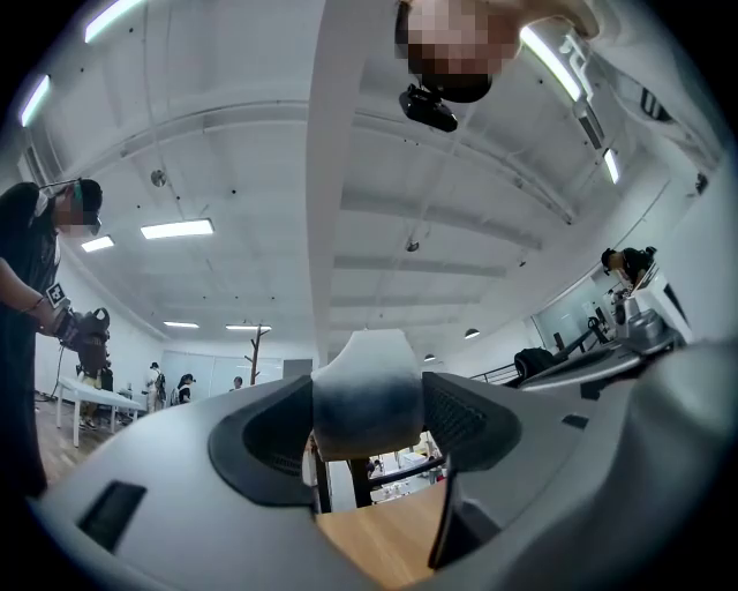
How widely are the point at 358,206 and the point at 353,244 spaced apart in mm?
935

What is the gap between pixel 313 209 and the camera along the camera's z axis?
1.001 meters

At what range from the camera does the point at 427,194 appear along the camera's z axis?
2570 millimetres

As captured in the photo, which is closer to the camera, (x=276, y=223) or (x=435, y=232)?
(x=276, y=223)

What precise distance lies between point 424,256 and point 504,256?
2.625 m

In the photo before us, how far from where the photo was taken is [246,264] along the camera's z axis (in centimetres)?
325.7

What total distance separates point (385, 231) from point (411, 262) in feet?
3.802

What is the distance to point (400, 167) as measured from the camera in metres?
2.168

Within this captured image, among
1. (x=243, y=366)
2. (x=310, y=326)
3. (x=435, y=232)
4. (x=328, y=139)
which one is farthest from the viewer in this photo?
(x=310, y=326)

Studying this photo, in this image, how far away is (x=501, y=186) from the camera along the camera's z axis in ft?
7.933

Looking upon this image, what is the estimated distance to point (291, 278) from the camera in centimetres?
386.8

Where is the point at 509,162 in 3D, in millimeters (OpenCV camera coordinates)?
(2135, -1999, 1827)

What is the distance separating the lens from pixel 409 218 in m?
2.910

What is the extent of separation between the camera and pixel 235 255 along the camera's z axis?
2996 mm

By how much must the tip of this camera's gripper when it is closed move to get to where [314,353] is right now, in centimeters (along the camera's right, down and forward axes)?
(-179.9, 194.0, 535.7)

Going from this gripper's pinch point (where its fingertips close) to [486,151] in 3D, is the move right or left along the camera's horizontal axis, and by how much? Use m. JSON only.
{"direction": "right", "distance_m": 1.624}

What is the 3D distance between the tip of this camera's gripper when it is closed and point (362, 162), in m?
2.680

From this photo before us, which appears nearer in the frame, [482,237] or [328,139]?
[328,139]

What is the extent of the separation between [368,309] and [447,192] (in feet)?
12.909

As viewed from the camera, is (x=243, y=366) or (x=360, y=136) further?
(x=243, y=366)

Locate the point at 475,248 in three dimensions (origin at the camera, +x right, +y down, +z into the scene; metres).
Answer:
(2.644, -1.110, 3.832)

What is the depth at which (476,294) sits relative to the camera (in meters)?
5.922

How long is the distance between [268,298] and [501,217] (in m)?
6.003

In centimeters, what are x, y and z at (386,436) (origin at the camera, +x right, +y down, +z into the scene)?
(1.2, 9.4, 9.5)

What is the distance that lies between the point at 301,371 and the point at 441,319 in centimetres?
567.2

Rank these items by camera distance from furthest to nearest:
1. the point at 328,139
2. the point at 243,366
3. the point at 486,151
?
the point at 243,366 > the point at 486,151 > the point at 328,139

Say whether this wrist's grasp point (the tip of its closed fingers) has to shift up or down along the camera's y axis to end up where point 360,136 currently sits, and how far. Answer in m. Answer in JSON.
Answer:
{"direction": "up", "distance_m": 2.028}
